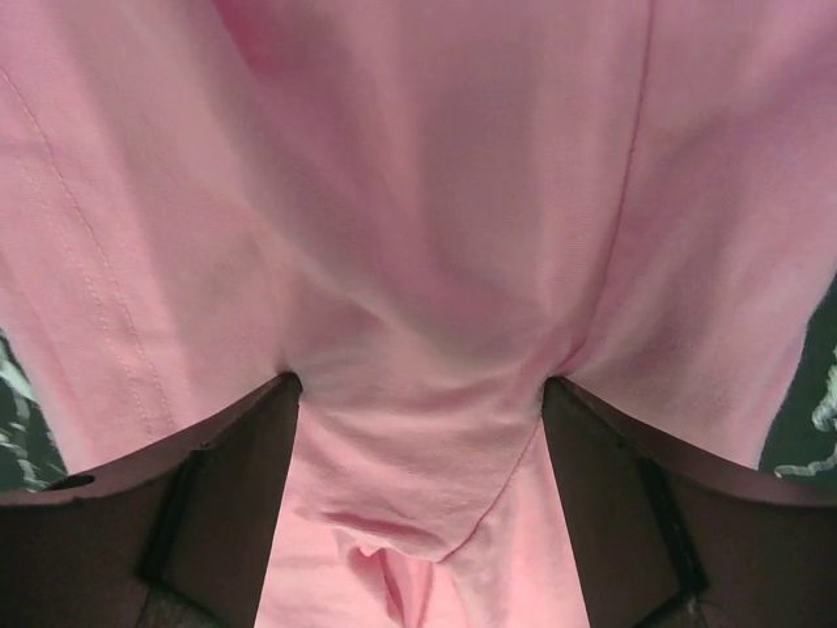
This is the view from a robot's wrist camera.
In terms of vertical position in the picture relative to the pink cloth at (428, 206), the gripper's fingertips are further down.
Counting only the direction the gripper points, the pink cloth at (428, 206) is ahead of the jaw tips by 0.9 in.
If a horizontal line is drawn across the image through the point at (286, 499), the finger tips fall above it.
